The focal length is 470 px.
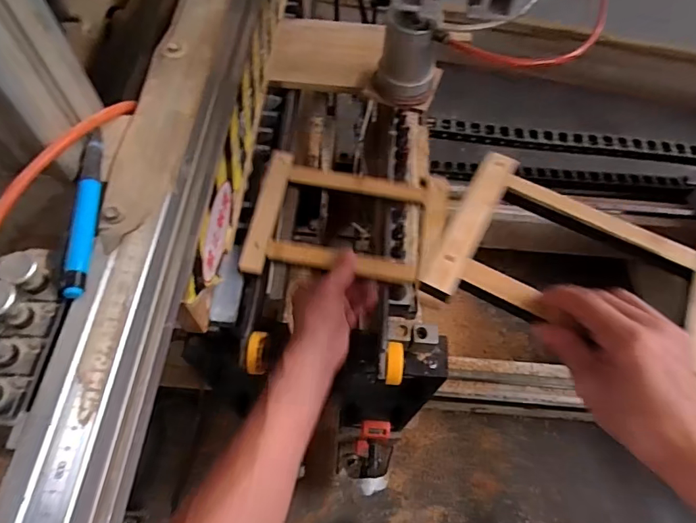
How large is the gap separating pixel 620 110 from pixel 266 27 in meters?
2.375

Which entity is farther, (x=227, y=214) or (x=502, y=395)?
(x=502, y=395)

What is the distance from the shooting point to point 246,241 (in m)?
0.575

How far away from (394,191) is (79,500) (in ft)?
1.571

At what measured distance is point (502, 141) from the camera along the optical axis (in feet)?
5.368

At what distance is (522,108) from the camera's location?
2.339 metres

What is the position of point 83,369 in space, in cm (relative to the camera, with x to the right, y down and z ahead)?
(-14.5, 5.9, 25.6)

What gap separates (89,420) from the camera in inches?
9.87

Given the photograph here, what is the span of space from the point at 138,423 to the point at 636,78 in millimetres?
2729

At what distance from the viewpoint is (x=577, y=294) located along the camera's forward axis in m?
0.344

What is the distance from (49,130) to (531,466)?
156.0 cm

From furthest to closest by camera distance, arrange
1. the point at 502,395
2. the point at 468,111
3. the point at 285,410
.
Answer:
1. the point at 468,111
2. the point at 502,395
3. the point at 285,410

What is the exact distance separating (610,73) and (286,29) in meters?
2.129

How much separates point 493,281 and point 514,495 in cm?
134.7

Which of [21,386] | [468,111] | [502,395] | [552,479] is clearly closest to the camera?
[21,386]

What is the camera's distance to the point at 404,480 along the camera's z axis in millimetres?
1406

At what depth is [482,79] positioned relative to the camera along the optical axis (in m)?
2.205

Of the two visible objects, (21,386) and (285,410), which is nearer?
(21,386)

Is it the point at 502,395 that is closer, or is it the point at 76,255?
the point at 76,255

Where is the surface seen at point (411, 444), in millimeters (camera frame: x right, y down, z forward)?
(198, 572, 1458)

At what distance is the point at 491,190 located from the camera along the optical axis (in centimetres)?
45.0

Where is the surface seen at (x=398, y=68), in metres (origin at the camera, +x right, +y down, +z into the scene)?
(0.067, -0.257, 0.623)

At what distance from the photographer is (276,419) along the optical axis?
0.437 m
